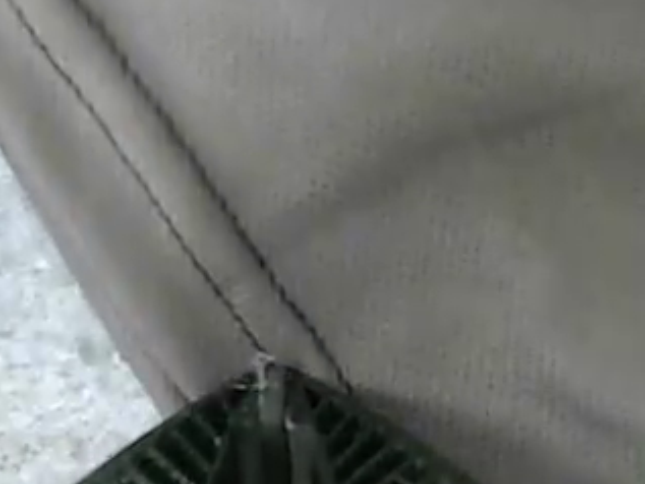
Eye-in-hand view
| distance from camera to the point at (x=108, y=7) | 11.7 centimeters. |
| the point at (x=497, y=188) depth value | 11.8 centimeters. |
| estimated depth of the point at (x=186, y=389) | 12.2 centimeters. |
